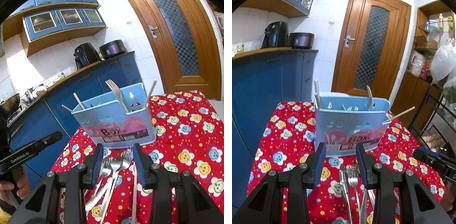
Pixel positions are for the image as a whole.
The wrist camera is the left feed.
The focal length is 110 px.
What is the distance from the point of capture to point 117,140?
274 mm

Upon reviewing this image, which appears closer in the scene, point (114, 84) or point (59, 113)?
point (114, 84)

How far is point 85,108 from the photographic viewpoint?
323mm

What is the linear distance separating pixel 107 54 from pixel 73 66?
461 millimetres

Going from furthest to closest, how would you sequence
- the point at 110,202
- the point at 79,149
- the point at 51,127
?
the point at 51,127
the point at 79,149
the point at 110,202

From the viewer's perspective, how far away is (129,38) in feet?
3.875

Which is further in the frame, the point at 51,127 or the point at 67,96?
the point at 67,96

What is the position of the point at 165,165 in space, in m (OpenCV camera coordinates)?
(0.113, 0.112, 0.183)

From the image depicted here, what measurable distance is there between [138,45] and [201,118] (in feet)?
4.382

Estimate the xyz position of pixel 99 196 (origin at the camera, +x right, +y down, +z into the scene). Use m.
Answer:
(-0.032, 0.187, 0.179)

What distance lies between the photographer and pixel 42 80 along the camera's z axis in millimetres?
951

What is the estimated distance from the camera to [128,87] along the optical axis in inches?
9.82

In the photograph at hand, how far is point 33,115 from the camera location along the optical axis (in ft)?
1.722

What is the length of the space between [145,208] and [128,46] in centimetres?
160.8

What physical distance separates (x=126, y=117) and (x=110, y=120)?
0.118 feet

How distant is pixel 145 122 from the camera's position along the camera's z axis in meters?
0.226

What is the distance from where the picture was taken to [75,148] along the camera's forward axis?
374 mm
